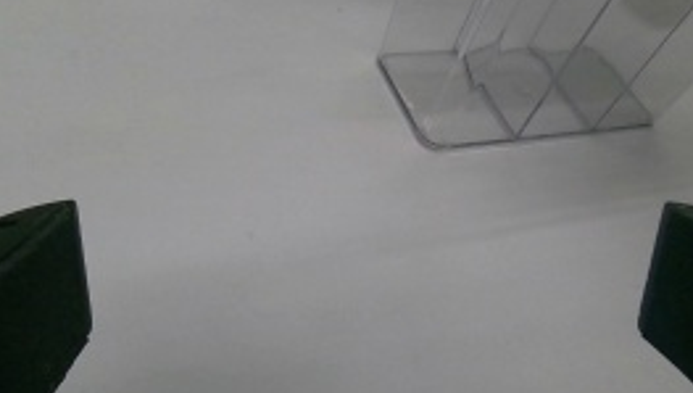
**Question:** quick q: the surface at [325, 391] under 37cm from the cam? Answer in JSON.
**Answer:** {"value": true}

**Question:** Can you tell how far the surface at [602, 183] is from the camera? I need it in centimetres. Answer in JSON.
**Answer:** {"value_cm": 24.2}

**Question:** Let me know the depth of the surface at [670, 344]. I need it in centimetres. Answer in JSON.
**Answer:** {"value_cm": 9.1}

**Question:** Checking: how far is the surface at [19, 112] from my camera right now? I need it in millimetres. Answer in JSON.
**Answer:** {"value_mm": 194}

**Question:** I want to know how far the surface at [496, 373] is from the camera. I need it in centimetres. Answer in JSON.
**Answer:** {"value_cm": 17.5}

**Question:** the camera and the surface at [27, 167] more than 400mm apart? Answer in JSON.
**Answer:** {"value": false}

